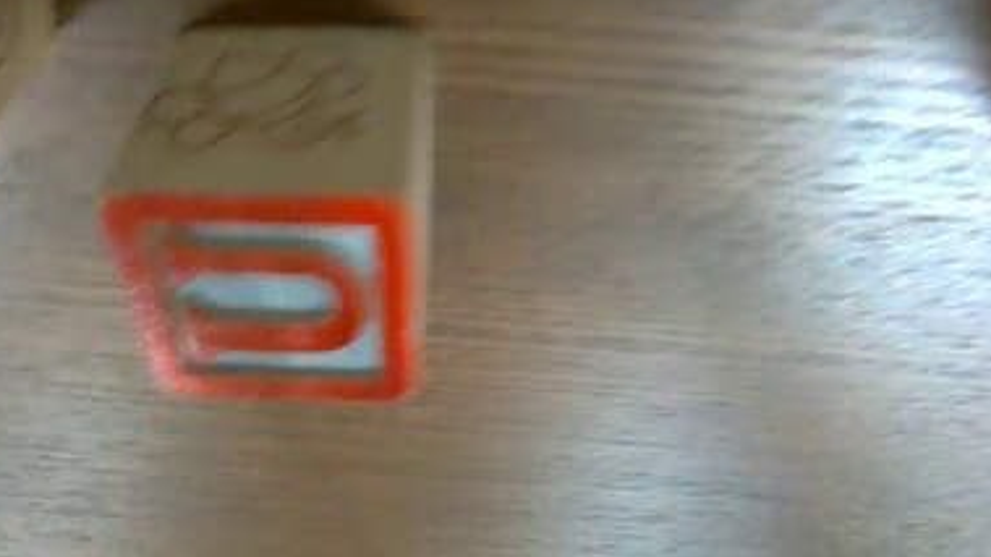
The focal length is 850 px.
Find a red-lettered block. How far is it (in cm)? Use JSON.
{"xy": [265, 210], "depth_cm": 7.9}
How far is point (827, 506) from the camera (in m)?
0.165
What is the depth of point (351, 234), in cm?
8.1
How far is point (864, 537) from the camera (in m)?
0.173
